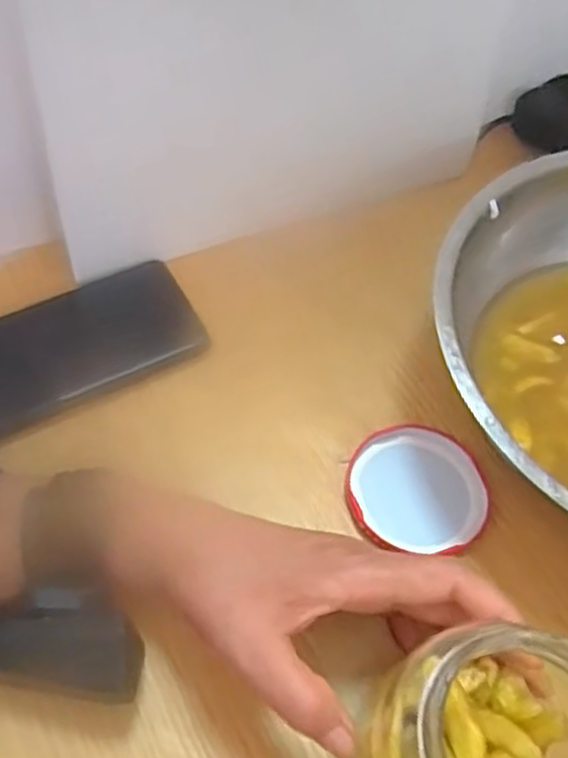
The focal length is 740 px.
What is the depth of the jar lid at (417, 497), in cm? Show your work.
Edges: (344, 491), (488, 492)
Physical size ≈ 7.5 cm
Apparent size = √((488 - 344)² + (492 - 491)²) = 144 px
Depth = focal length · physical size / apparent size = 740 · 7.5 / 144 = 38.5 cm
